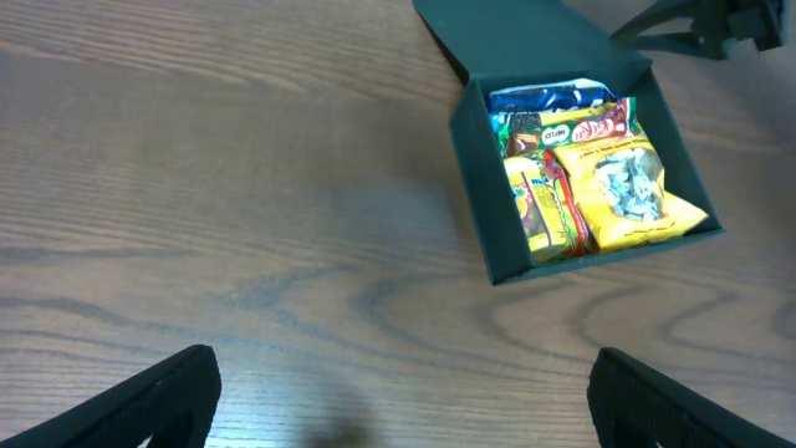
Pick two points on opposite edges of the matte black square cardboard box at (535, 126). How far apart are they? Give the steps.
True span ≈ 21.2 cm
Edges: (455, 148), (660, 92)
Apparent span = √((660 − 455)² + (148 − 92)²) = 213 px
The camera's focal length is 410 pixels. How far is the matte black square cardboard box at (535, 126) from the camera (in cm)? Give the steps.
Depth = focal length × true span ÷ apparent span = 410 × 21.2 ÷ 213 = 40.8 cm
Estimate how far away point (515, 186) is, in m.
0.359
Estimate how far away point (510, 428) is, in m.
0.355
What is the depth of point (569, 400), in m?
0.371
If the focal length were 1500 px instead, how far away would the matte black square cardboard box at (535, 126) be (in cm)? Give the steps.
Depth = focal length × true span ÷ apparent span = 1500 × 21.2 ÷ 213 = 149.3 cm
